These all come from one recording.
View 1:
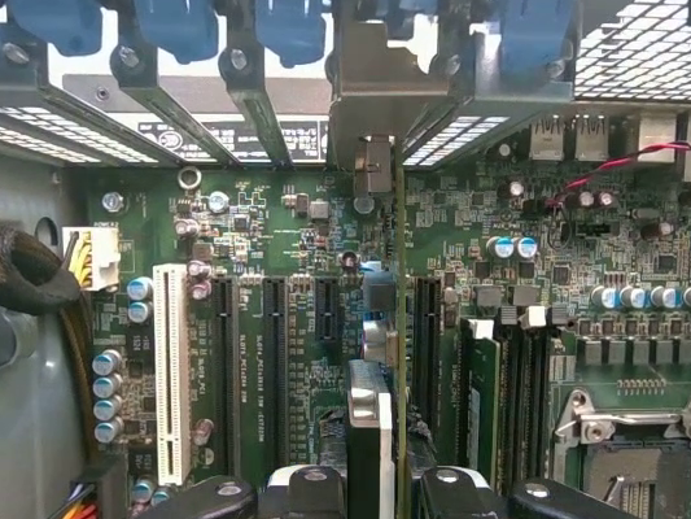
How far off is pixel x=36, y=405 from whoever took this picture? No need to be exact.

Approx. 0.18 m

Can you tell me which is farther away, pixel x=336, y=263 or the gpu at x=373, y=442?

Pixel x=336, y=263

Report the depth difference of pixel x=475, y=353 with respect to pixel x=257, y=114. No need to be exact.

Approx. 0.08 m

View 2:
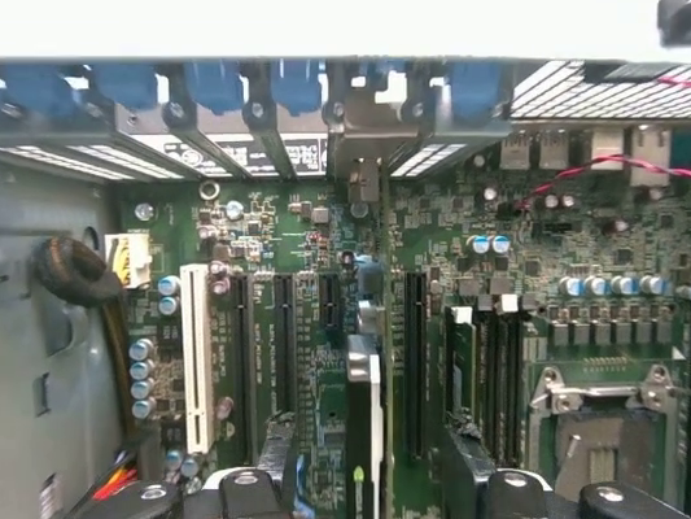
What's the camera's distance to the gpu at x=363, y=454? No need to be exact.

Approx. 0.17 m

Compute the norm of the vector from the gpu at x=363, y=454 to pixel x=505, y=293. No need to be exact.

Approx. 0.11 m

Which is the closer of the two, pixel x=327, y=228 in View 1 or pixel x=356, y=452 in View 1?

Pixel x=356, y=452 in View 1

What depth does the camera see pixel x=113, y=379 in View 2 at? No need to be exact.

Approx. 0.24 m

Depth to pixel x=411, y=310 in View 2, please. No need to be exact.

Approx. 0.24 m

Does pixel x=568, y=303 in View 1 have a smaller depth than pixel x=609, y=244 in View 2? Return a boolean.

True

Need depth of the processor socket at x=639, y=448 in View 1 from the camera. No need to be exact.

Approx. 0.22 m

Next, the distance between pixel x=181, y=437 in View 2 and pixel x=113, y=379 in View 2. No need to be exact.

Approx. 0.04 m

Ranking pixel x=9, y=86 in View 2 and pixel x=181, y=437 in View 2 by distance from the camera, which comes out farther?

Pixel x=181, y=437 in View 2

